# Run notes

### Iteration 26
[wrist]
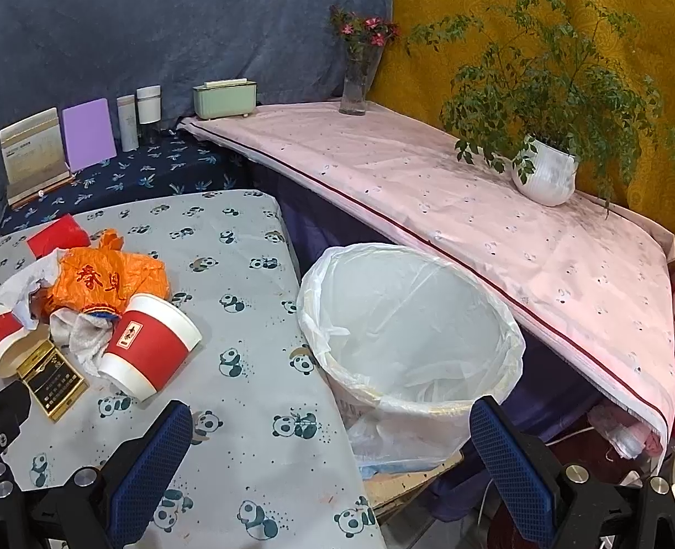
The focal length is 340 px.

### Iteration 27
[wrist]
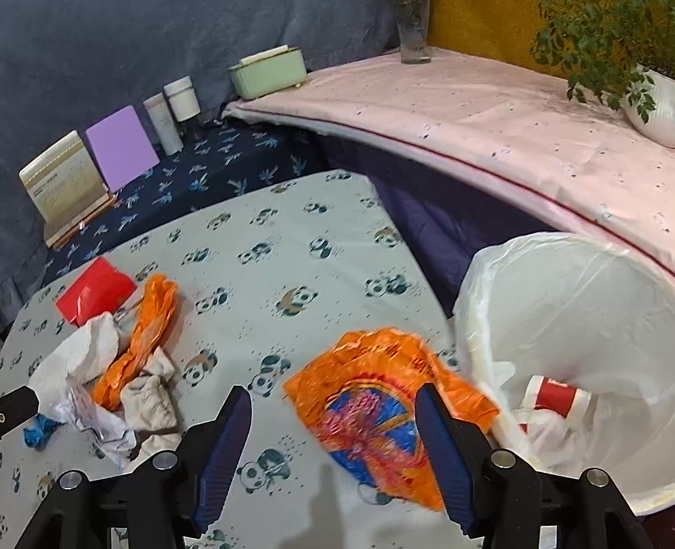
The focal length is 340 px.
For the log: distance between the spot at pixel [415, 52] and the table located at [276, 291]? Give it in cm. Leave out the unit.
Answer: 96.6
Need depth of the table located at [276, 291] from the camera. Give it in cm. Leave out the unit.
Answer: 30.8
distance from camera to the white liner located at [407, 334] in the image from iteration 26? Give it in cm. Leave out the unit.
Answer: 51.1
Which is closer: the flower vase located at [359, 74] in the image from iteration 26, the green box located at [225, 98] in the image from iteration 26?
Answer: green box
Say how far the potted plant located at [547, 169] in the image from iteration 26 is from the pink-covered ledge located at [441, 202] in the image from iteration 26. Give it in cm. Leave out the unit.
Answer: 28.7
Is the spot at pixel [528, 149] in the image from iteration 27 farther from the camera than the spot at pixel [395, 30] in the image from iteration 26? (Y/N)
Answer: N.
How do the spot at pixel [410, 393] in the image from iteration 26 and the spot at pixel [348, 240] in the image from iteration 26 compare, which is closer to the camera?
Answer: spot at pixel [410, 393] in the image from iteration 26
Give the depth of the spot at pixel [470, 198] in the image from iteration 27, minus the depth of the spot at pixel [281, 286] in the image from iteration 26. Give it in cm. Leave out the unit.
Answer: 15.6
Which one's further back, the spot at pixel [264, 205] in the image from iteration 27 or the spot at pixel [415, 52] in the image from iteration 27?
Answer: spot at pixel [415, 52] in the image from iteration 27
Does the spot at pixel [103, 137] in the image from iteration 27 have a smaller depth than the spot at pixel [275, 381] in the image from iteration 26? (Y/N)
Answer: N.
